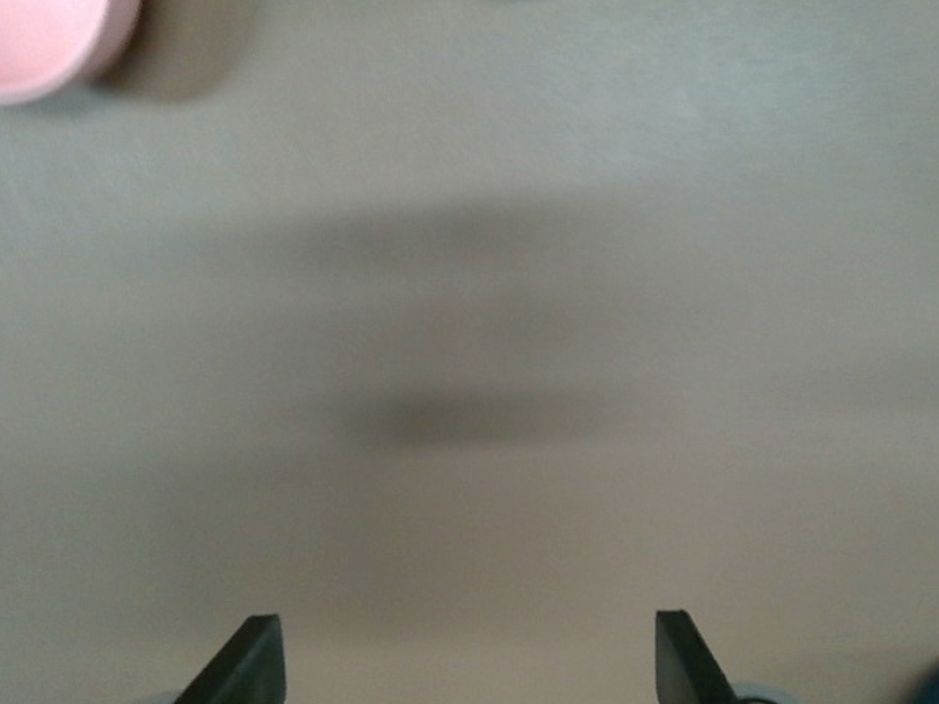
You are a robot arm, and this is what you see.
[request] Are my fingertips within 70 cm of the pale pink plate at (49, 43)?
[reply] Yes.
